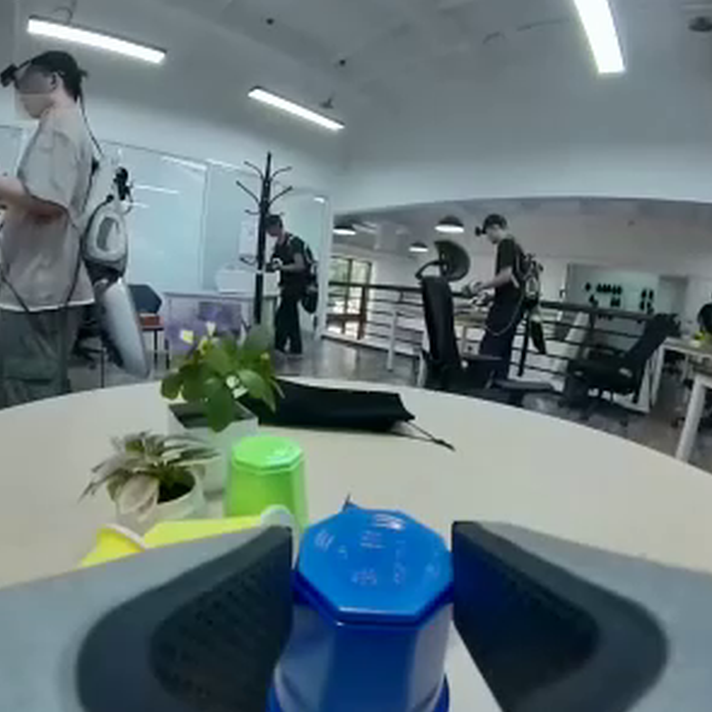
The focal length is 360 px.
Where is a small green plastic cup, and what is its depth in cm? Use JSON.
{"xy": [266, 474], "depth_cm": 21.2}
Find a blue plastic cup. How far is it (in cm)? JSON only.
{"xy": [341, 674], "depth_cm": 7.5}
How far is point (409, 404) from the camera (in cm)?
62.3
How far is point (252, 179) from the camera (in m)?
4.455
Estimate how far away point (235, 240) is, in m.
4.466
